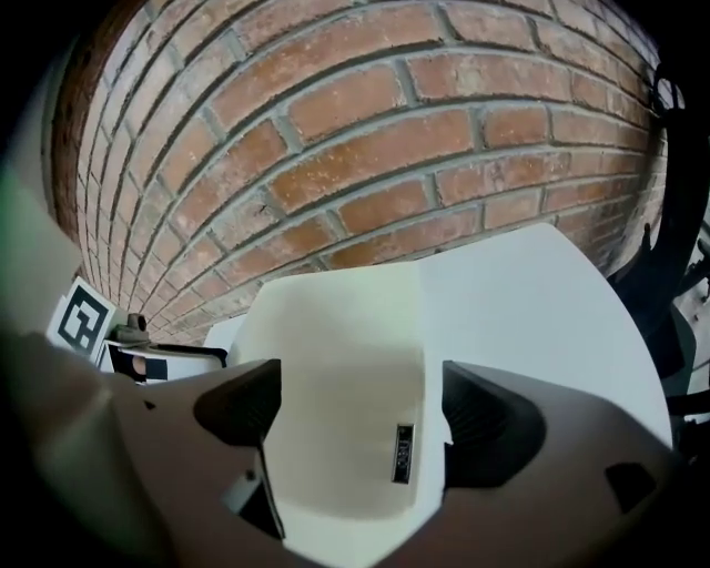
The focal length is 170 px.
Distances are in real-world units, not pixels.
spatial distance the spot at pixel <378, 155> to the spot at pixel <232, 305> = 401 millimetres
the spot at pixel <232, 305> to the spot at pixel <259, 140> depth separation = 205 millimetres
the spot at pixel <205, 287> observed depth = 284 millimetres
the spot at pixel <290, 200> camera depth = 177 millimetres
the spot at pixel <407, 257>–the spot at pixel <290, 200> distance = 180 millimetres
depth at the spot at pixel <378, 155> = 147 millimetres
